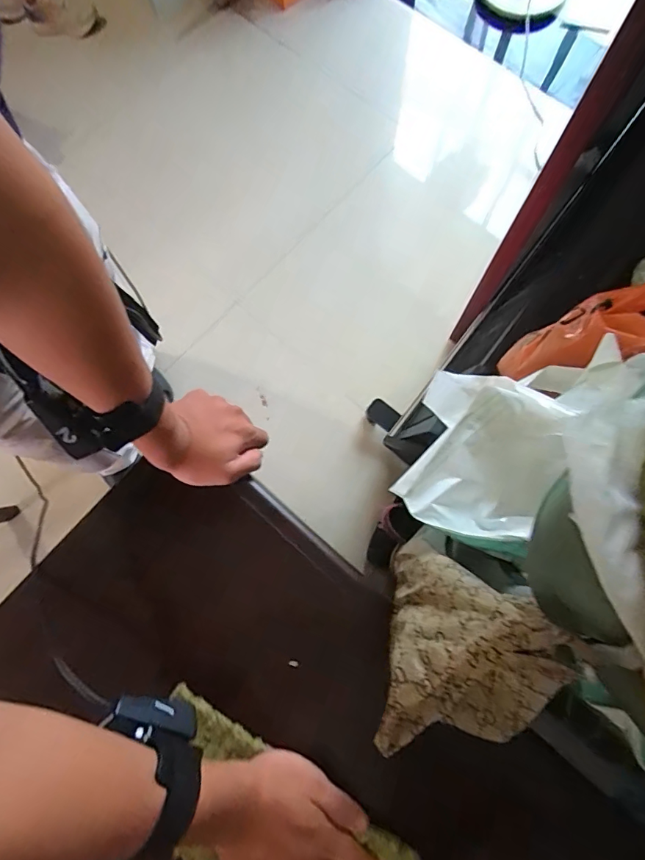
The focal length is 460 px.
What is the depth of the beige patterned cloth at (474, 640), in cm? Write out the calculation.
Opposite edges: (404, 548), (403, 748)
Actual size ≈ 13.5 cm
Apparent size = sqrt((404 - 403)^2 + (748 - 548)^2) = 200 px
Depth = focal length * actual size / apparent size = 460 * 13.5 / 200 = 31.1 cm
